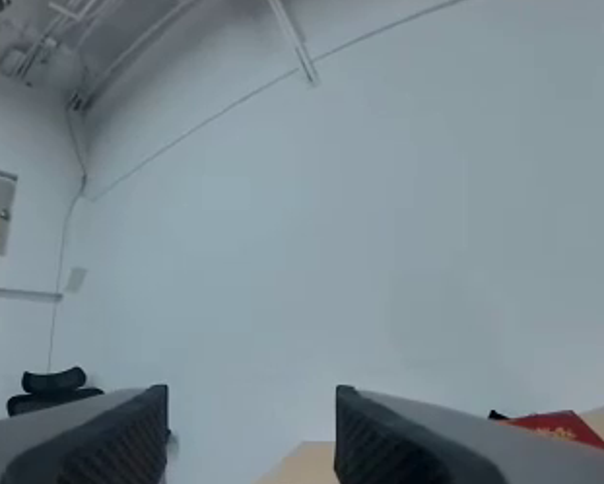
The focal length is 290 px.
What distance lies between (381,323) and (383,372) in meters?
0.139

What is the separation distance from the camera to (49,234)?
4.705ft

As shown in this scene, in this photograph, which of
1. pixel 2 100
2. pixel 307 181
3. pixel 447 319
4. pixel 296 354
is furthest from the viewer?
pixel 2 100

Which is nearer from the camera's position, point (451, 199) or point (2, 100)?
point (451, 199)

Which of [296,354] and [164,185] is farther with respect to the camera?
[164,185]

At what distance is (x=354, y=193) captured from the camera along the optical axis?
36.79 inches

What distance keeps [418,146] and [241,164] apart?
66.0 cm

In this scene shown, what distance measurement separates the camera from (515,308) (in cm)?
69.5

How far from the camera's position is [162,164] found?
4.500ft

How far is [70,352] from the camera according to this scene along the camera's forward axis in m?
1.319

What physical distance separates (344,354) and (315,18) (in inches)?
53.56

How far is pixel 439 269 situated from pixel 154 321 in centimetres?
114.8

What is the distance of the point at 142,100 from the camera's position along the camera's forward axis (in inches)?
62.81

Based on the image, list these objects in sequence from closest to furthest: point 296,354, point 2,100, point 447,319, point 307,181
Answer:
1. point 447,319
2. point 296,354
3. point 307,181
4. point 2,100

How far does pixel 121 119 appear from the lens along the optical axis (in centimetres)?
167.3

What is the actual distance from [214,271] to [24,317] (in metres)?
1.256

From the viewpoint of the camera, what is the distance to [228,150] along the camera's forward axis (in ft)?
3.906

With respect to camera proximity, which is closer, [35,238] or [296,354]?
[296,354]

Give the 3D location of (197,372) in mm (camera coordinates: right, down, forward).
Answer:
(-400, 516, 1044)

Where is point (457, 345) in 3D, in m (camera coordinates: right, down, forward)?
(0.421, 0.271, 0.738)

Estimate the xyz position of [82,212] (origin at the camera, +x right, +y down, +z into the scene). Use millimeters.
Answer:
(-1449, -201, 1619)

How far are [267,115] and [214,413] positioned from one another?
119.0 cm

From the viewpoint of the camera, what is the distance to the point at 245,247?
3.486 feet
